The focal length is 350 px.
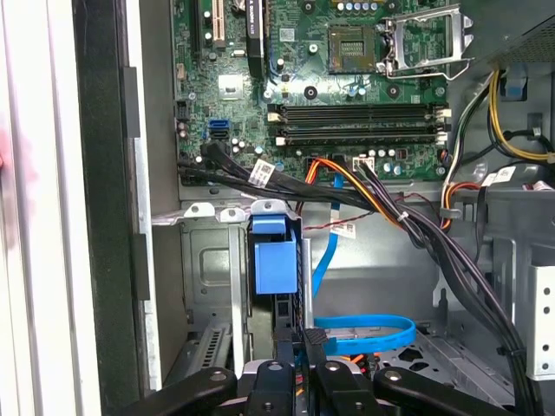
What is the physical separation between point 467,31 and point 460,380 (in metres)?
0.276

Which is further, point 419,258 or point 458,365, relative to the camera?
point 419,258

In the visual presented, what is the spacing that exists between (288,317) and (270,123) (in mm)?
178

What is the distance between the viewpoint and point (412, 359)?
286 millimetres

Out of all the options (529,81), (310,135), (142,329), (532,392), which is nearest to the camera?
(142,329)

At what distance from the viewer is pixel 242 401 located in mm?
103

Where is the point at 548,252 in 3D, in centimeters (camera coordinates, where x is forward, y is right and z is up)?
(20.7, 16.6, -2.5)

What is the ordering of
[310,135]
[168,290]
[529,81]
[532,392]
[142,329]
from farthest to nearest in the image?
[529,81] → [310,135] → [168,290] → [532,392] → [142,329]

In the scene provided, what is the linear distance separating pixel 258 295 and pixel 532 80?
0.338 m

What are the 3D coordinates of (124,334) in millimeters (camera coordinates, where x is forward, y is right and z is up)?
(157, -69, -56)

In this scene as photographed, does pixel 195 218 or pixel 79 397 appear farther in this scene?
pixel 79 397

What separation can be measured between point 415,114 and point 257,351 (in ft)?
0.794

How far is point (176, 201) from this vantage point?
302mm

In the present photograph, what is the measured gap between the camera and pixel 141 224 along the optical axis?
16.1cm

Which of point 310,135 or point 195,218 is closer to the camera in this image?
point 195,218

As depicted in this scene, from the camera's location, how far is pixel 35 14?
1.030 feet

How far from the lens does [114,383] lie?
0.158m

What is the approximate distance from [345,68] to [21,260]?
35.4cm

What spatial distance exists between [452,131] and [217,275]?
0.853 ft

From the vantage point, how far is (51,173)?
12.74 inches

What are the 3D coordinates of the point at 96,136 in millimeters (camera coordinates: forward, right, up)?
(151, -79, 33)

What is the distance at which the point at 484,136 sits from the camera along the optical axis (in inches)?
12.79

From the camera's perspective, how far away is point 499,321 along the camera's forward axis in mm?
213
